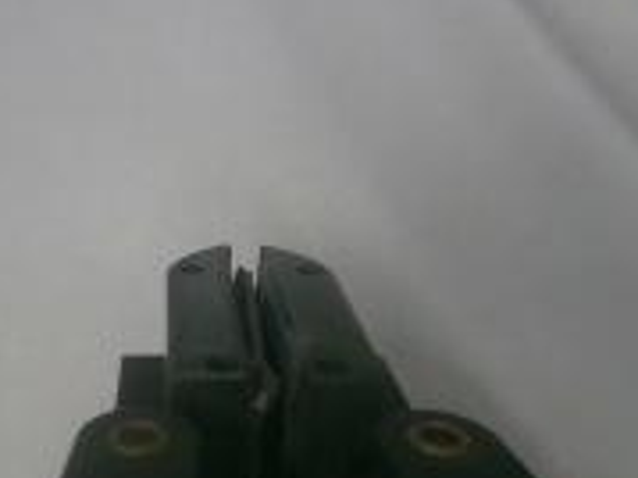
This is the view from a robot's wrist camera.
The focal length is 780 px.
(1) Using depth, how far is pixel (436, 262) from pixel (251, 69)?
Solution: 5.2 centimetres
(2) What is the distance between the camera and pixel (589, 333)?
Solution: 13.5 centimetres
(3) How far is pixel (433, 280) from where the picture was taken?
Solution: 13.9 centimetres
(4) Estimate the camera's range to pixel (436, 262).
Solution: 14.0 centimetres
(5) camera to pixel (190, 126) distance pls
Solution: 15.1 centimetres
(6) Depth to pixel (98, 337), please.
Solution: 13.8 centimetres
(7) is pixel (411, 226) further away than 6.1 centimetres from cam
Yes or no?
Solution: yes
